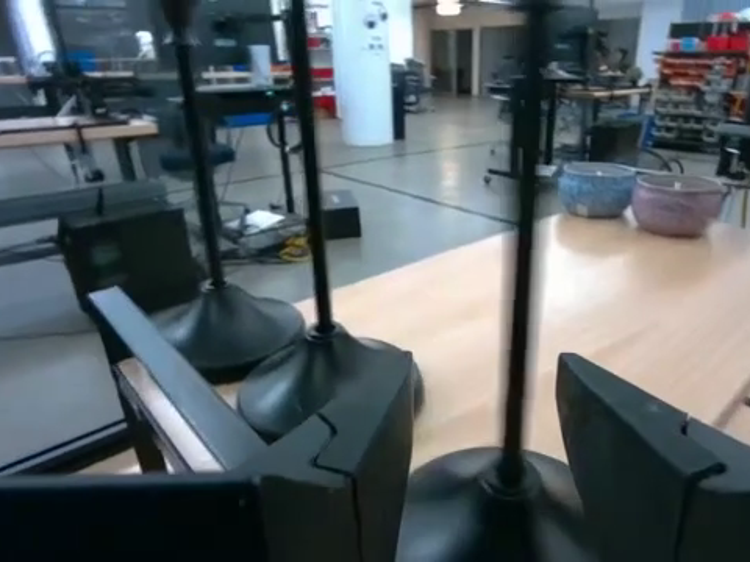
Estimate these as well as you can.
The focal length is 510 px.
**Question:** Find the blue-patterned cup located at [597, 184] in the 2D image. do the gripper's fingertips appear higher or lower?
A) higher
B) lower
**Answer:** B

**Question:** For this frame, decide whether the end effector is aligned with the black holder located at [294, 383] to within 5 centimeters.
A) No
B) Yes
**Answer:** A

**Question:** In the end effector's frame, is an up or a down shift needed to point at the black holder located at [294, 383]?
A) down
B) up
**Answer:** A

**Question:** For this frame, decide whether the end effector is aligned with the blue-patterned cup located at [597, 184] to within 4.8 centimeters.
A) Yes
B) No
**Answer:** B

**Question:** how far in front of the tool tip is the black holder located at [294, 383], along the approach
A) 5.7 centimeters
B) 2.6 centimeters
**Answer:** A

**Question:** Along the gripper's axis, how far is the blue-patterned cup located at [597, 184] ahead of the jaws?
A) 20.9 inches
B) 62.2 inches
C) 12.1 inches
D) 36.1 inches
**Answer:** C

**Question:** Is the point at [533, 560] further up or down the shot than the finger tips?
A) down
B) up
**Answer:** A

